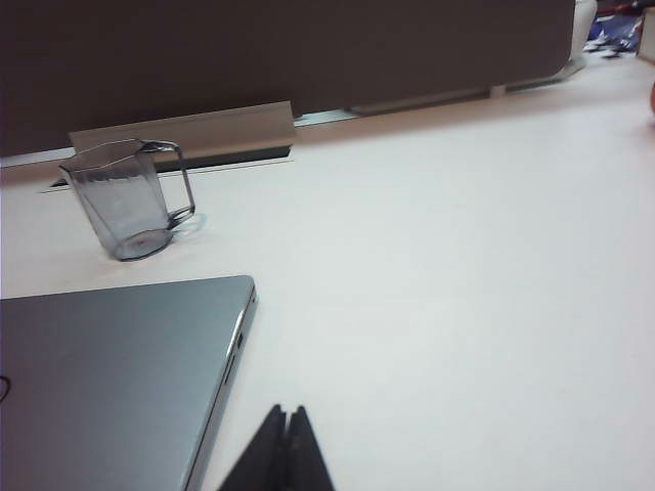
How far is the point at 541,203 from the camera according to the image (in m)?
0.440

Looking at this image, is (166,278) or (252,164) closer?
(166,278)

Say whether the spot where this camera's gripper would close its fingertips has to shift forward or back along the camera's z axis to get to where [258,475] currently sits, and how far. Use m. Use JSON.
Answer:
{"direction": "back", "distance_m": 0.019}

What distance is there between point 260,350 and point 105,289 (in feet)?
0.513

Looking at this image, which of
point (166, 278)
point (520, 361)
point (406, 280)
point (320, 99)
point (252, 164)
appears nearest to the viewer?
point (520, 361)

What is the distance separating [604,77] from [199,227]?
66.4 centimetres

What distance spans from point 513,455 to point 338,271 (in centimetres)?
20.1

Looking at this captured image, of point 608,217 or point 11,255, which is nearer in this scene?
point 608,217

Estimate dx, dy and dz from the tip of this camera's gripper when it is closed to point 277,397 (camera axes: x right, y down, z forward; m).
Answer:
(-0.026, 0.059, 0.195)

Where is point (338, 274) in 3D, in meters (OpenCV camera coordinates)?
(0.004, 0.026, 0.394)

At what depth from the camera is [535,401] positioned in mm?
260

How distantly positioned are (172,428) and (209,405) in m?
0.022

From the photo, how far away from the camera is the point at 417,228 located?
43.8cm

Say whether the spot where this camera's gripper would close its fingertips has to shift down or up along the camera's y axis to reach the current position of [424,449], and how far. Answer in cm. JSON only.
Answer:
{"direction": "down", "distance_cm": 7.1}

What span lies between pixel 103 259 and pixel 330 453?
1.139ft

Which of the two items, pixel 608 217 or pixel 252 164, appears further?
pixel 252 164

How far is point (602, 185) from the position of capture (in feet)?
1.473

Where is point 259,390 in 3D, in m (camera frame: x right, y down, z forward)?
(-0.047, 0.094, 0.298)

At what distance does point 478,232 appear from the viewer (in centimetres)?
41.4

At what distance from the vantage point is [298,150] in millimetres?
675

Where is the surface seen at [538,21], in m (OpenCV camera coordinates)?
(0.285, -0.308, 0.648)

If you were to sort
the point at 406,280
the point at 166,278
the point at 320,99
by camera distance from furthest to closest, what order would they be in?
the point at 320,99
the point at 166,278
the point at 406,280

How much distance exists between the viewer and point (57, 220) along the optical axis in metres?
0.597

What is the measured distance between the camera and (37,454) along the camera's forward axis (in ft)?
0.843

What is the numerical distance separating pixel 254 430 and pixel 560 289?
0.230 metres

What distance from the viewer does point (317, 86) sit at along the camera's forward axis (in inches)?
28.27

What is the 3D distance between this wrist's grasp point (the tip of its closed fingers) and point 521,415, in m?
0.201
